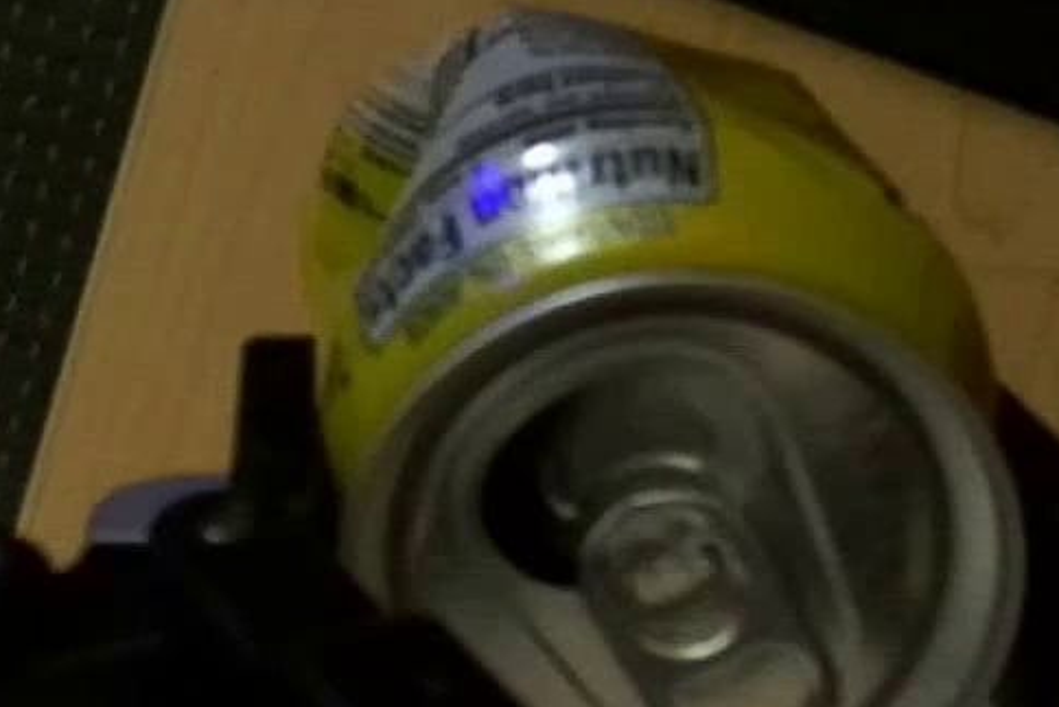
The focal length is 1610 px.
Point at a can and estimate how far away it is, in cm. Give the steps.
Position in the image: (659, 379)
Edge pixels: (327, 438), (988, 360)
Size in the image = √((988 − 327)² + (438 − 360)²) = 666 px
Actual size ≈ 5.8 cm
Depth = focal length × actual size ÷ size in the image = 1610 × 5.8 ÷ 666 = 14.0 cm
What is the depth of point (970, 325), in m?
0.145
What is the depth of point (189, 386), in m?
0.268
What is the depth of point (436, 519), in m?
0.143
